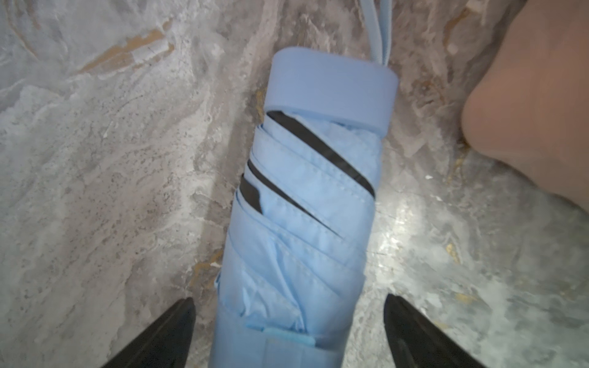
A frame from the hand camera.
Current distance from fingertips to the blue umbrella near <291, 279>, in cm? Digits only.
3
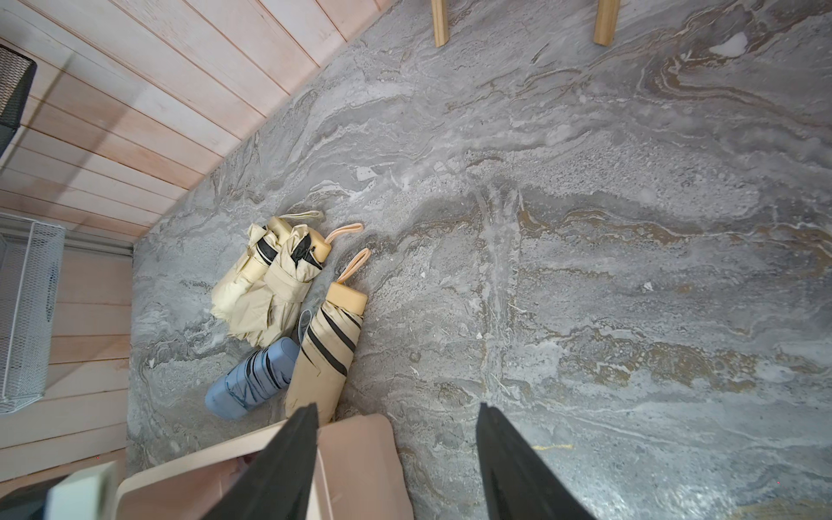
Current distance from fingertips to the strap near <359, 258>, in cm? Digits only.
30
